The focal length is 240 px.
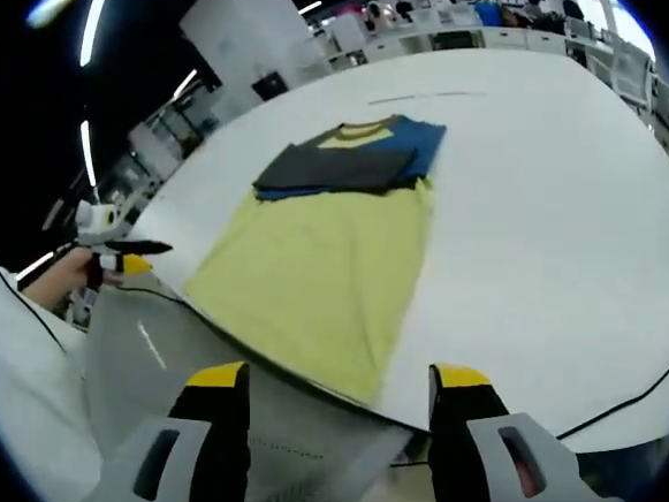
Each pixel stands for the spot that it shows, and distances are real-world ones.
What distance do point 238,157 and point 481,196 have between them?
0.74 meters

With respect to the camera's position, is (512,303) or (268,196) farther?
(268,196)

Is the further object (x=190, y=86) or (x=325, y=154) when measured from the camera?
(x=190, y=86)

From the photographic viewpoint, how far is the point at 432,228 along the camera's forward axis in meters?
0.23

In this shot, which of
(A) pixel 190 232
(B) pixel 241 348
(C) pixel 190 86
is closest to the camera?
(B) pixel 241 348

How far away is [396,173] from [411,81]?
0.46 meters

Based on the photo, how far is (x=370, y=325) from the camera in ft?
0.66

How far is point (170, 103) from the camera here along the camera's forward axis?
4.46m

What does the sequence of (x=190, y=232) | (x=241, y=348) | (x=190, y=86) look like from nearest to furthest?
(x=241, y=348)
(x=190, y=232)
(x=190, y=86)

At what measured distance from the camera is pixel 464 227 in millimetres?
215

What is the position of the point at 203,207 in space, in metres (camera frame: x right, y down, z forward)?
(-0.361, -0.121, 0.598)

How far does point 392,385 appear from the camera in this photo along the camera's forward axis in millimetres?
162

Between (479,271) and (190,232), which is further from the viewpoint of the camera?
(190,232)

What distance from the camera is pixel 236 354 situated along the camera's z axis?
0.869 ft

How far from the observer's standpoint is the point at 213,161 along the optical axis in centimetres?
91.1

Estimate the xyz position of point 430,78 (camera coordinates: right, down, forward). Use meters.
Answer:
(0.252, -0.465, 0.499)

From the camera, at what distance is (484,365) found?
0.454 ft

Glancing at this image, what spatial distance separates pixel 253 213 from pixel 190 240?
22.1cm

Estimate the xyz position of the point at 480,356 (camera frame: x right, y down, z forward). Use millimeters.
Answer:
(107, 76, 144)

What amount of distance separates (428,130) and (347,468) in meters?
0.43

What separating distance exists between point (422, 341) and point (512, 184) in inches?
7.89

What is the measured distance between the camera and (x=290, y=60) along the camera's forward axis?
7.411 ft

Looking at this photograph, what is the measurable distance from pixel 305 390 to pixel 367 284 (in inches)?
4.64
